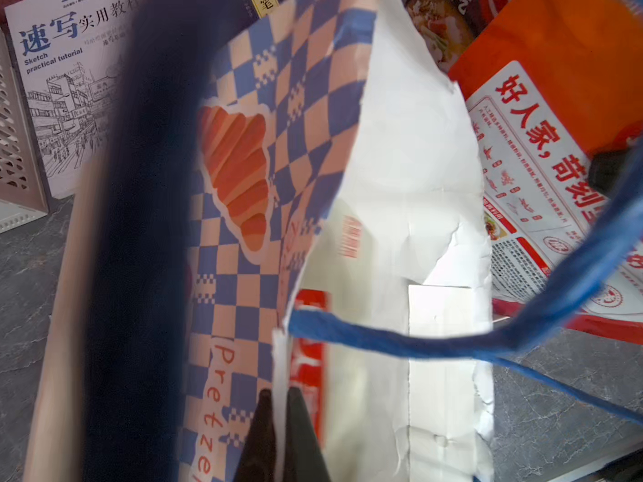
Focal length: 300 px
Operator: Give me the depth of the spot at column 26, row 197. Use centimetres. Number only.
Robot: 30.2
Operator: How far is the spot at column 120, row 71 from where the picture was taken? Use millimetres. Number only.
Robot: 350
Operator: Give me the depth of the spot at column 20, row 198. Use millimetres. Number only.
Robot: 294
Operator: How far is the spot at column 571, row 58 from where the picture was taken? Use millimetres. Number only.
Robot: 152
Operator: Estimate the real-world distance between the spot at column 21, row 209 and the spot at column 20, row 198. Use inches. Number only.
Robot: 0.5
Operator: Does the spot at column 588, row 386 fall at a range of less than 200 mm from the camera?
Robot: nope
